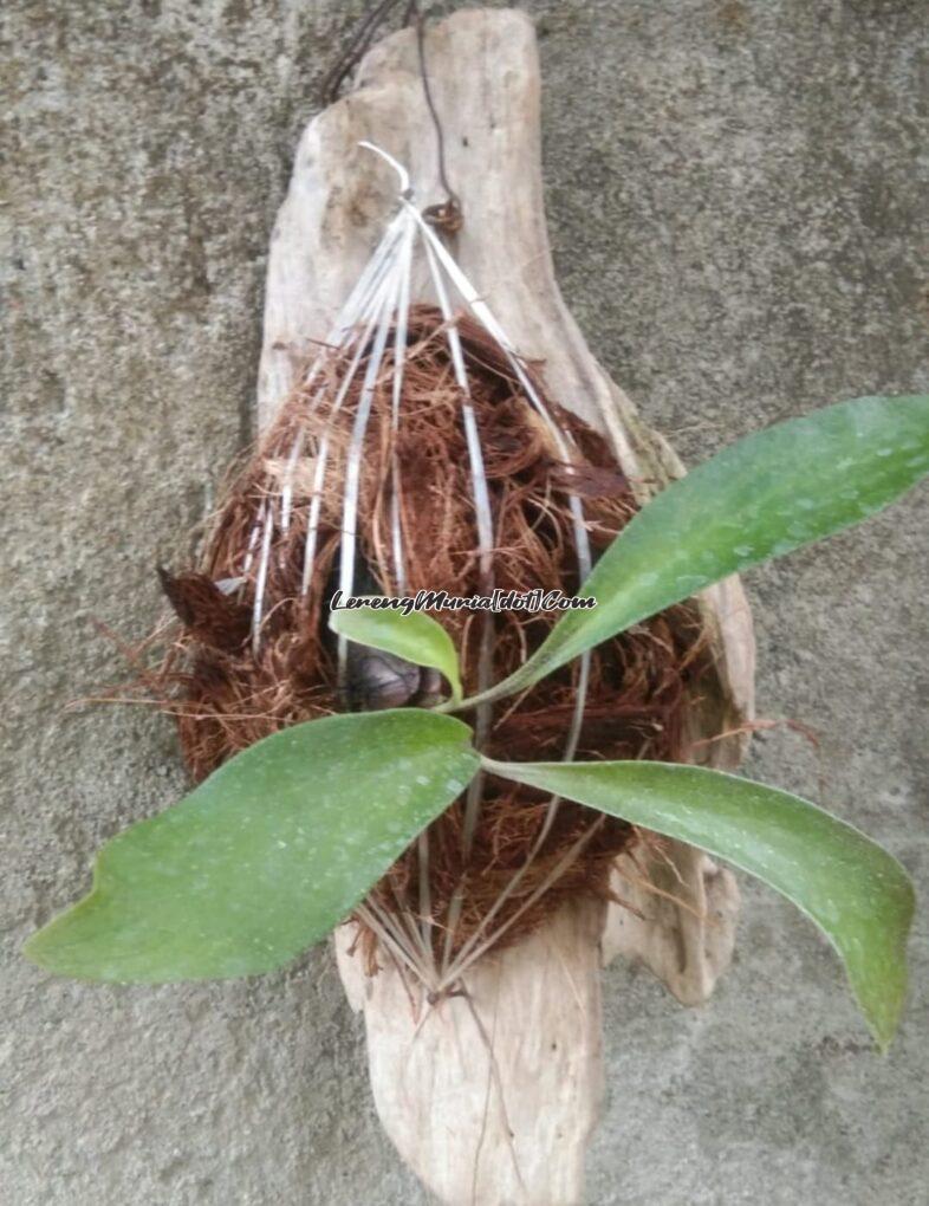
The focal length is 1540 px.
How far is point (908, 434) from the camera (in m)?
0.46
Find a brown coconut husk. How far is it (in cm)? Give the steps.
Pixel: (437, 556)
Endpoints: (326, 358), (563, 899)
Size in pixels = sqrt((563 - 326)^2 + (899 - 358)^2) = 591 px
True size ≈ 20.1 cm
Depth = focal length * true size / size in pixels = 1540 * 20.1 / 591 = 52.4 cm
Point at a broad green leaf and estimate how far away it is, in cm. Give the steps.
Pixel: (262, 850)
Endpoints: (50, 970), (469, 731)
Size in pixels = sqrt((469 - 50)^2 + (970 - 731)^2) = 482 px
True size ≈ 13.8 cm
Depth = focal length * true size / size in pixels = 1540 * 13.8 / 482 = 44.1 cm
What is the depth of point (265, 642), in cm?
52.1
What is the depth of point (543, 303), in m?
0.60
